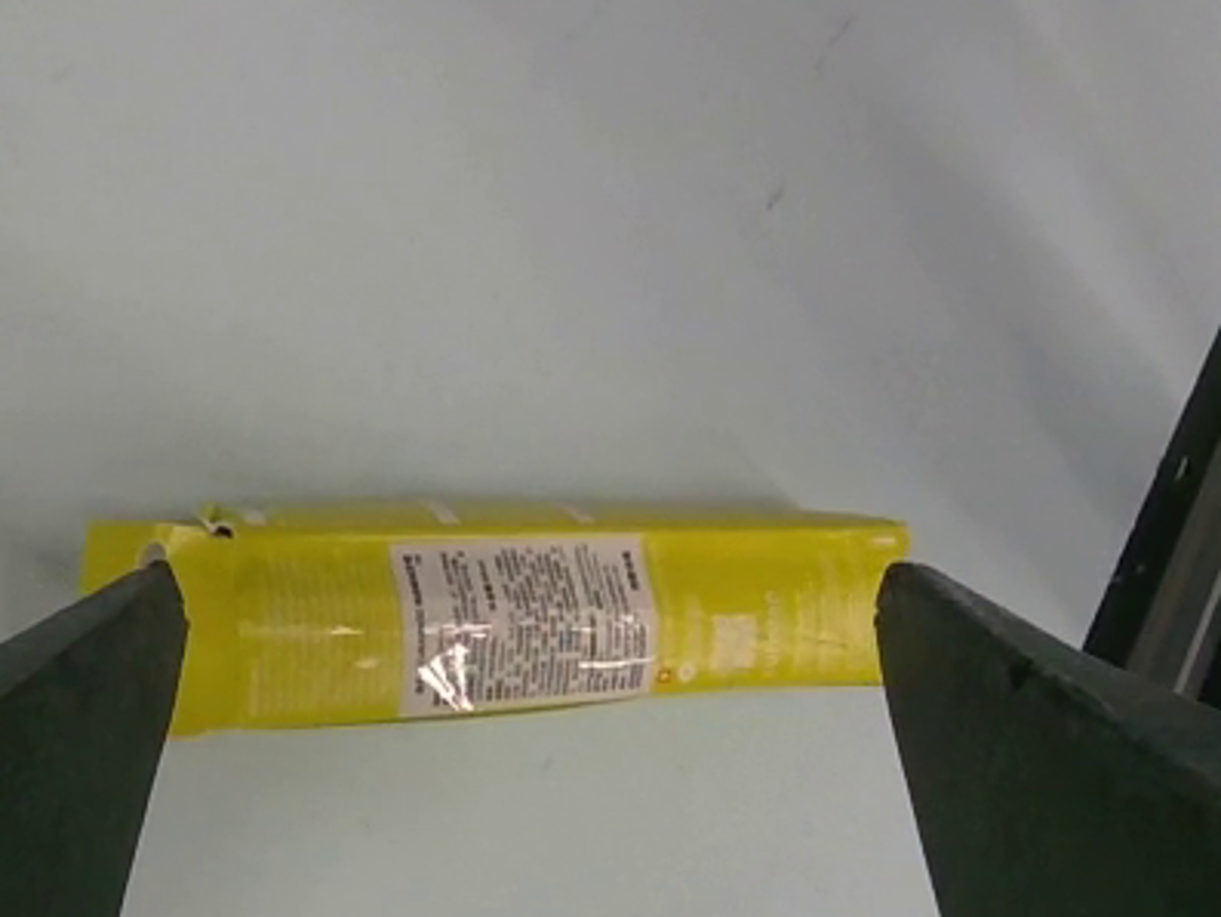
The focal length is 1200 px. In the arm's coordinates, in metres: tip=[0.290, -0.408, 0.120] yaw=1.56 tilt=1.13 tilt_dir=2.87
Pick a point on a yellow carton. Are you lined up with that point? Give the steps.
Yellow carton: pixel (333, 613)
Going straight down, the gripper lands at: (337, 622)
Gap right in the image: about 0.000 m
Gap up in the image: about 0.002 m
Image right, in the arm's axes = (cos(yaw), sin(yaw)) = (cos(1.56), sin(1.56)) = (0.011, 1.000)
Image up, in the arm's axes = (-sin(yaw), cos(yaw)) = (-1.000, 0.011)
Move = gap right * image right + gap up * image up = 0.000 * (0.011, 1.000) + 0.002 * (-1.000, 0.011) = (-0.002, 0.000) m
Target = tip + move = (0.290, -0.408) + (-0.002, 0.000) = (0.288, -0.408) m
Length of the move = sqrt((-0.002)^2 + 0.000^2) = 0.002 m
Lined up (within 0.02 m)? 0.002 < 0.02, so yes
